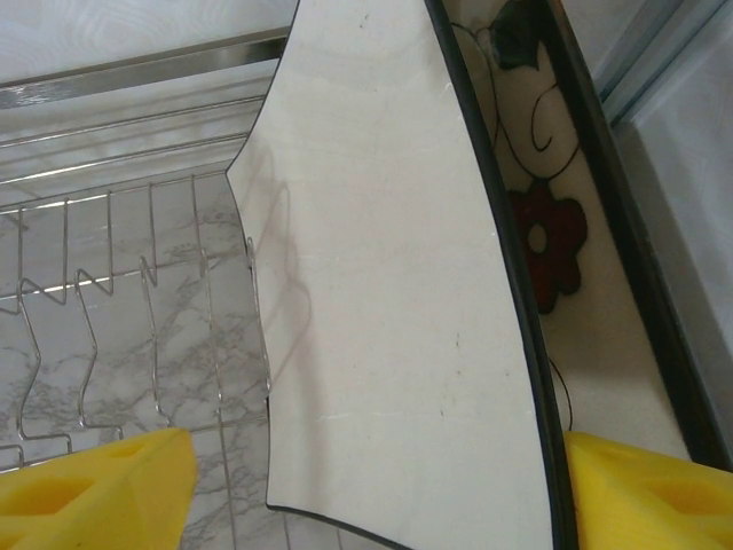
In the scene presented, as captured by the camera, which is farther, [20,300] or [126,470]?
[20,300]

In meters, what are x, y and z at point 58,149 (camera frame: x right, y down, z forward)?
(-0.199, -0.084, 0.288)

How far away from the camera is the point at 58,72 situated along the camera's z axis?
0.235 metres

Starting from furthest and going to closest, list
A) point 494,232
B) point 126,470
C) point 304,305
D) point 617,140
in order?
point 617,140, point 304,305, point 494,232, point 126,470

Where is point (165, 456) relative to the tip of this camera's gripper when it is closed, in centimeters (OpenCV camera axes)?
(-3.7, -0.4, -1.2)

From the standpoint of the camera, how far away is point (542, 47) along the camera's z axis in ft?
0.376

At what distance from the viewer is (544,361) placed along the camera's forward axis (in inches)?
3.48

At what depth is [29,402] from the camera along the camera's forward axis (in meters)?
0.304

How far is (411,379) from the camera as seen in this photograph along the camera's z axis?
140 millimetres

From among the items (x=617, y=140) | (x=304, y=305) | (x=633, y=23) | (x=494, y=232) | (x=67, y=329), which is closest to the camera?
(x=494, y=232)

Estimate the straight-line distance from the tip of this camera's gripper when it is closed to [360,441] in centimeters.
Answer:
8.7

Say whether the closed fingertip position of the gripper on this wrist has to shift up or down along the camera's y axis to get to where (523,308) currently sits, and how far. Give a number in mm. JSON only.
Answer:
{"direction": "up", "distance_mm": 30}

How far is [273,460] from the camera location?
258mm

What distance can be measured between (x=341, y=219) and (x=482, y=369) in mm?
92

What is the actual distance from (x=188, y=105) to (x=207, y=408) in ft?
0.640

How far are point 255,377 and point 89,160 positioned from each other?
0.185 m

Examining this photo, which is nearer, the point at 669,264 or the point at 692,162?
the point at 692,162

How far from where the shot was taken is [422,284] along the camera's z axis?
0.130 m

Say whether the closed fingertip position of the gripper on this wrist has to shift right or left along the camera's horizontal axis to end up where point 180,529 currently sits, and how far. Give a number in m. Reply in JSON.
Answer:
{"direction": "left", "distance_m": 0.037}

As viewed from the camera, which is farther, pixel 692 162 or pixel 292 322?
pixel 692 162

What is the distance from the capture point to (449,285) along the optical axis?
0.117 meters

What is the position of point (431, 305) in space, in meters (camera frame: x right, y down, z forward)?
(0.018, 0.007, 0.126)

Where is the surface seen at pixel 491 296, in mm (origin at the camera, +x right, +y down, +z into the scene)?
(28, 4, 101)

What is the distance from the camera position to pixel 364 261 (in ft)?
0.538

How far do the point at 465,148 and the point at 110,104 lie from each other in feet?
0.799

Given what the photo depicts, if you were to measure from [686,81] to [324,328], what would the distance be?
0.979 feet

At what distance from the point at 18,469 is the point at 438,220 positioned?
0.334 metres
